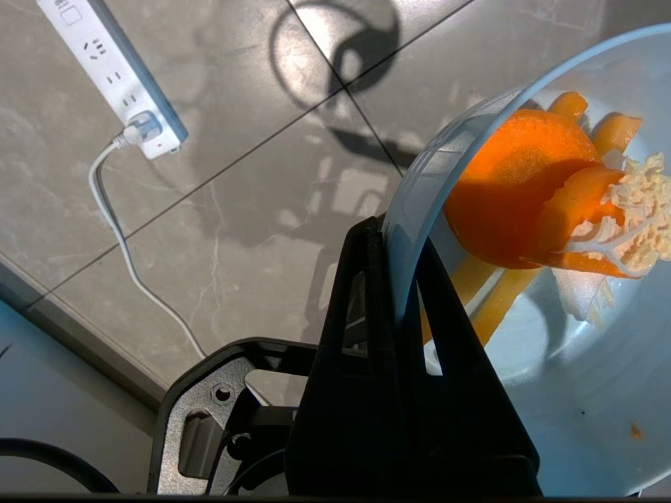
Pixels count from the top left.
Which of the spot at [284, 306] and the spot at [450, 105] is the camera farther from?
the spot at [284, 306]

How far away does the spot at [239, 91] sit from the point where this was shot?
approx. 60.5 cm

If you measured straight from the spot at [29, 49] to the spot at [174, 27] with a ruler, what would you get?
approx. 19.0 cm

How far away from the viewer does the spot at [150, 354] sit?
approx. 87.4 cm

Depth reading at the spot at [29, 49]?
approx. 58.6 cm

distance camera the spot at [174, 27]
approx. 56.8 cm

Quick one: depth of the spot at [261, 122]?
approx. 62.6 cm

